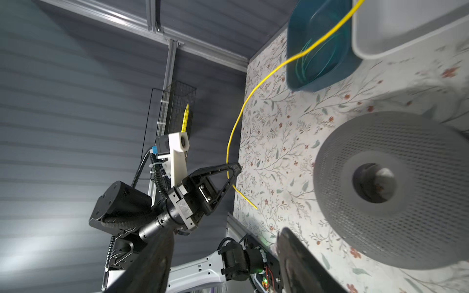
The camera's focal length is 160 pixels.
The left/right displacement of the grey spool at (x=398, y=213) relative to the tool tip is twenty-three centimetres right.
The grey spool sits twenty-one centimetres from the camera.
